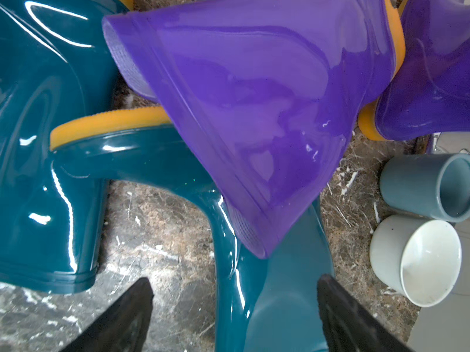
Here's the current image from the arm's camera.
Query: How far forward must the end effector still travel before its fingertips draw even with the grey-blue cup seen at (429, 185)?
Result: That'd be 0.138 m.
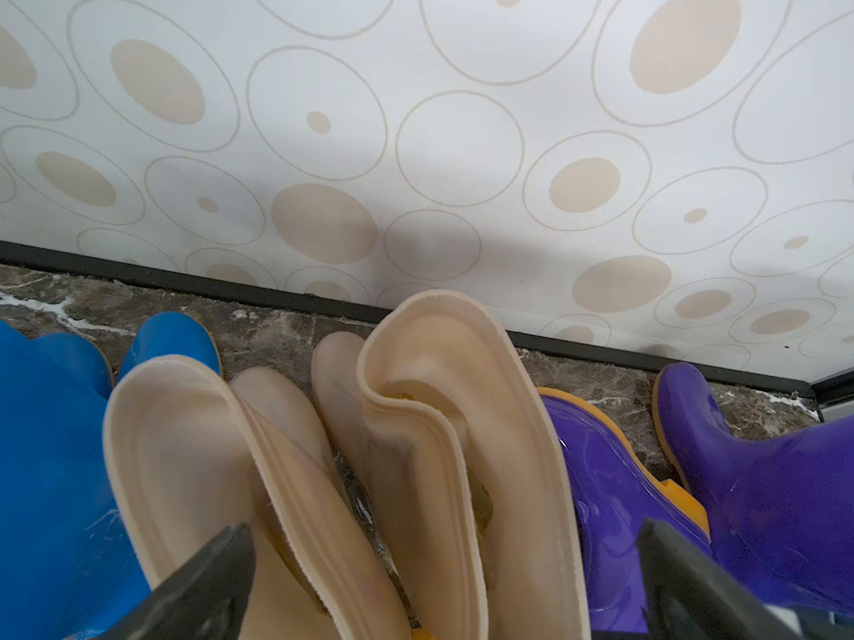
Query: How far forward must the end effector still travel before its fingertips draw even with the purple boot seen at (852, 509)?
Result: That'd be 0.137 m.
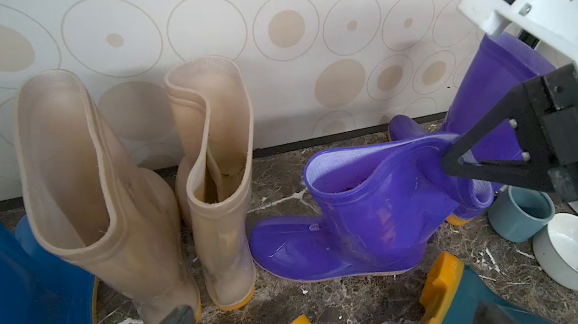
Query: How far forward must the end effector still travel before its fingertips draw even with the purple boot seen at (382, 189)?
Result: That'd be 0.145 m.
